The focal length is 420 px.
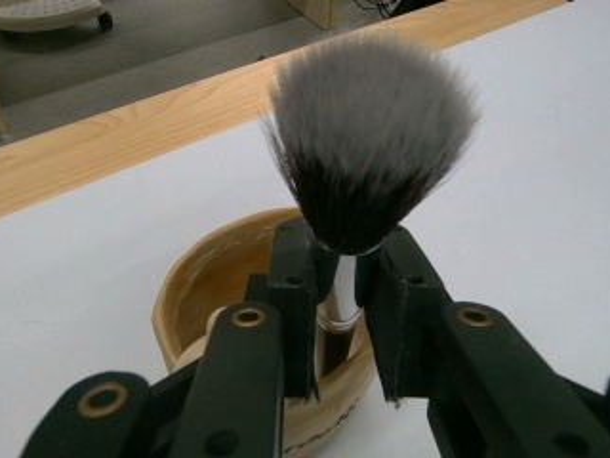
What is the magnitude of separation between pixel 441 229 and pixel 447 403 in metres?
0.19

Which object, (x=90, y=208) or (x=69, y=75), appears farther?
(x=69, y=75)

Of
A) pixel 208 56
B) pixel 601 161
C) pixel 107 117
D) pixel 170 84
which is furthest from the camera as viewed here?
pixel 208 56

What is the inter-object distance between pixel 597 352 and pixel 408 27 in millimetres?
351

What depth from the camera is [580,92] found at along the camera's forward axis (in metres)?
0.33

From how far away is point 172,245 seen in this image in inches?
9.24

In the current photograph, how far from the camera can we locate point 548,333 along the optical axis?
208mm

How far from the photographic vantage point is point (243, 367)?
0.198 feet

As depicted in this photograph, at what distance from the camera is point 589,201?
0.26 m

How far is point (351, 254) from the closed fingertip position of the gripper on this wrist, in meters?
0.03

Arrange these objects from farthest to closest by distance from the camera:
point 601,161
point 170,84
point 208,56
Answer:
point 208,56
point 170,84
point 601,161

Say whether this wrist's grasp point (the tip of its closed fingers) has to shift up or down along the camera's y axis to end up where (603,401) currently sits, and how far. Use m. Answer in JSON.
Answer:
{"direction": "down", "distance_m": 0.018}

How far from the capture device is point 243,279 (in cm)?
15.9

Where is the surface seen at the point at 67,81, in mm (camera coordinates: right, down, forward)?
(-796, -496, 1362)

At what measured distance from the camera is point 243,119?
13.09 inches

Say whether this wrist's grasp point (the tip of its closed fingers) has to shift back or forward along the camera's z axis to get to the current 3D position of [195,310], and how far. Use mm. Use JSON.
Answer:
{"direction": "forward", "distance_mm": 31}

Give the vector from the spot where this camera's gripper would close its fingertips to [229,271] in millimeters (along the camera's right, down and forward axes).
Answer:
(-35, 9, 40)

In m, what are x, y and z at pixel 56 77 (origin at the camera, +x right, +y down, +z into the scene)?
(-0.843, -0.514, 1.375)

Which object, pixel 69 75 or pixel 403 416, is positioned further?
pixel 69 75

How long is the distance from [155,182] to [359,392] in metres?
0.19

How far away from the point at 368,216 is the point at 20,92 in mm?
1626

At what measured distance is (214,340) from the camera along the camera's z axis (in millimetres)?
66

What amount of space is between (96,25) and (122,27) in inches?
4.30

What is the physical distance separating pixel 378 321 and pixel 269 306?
2.8 centimetres

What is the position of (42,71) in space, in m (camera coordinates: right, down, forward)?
(-0.901, -0.541, 1.393)

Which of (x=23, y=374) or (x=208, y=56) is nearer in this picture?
(x=23, y=374)

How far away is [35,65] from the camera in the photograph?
1.41 meters
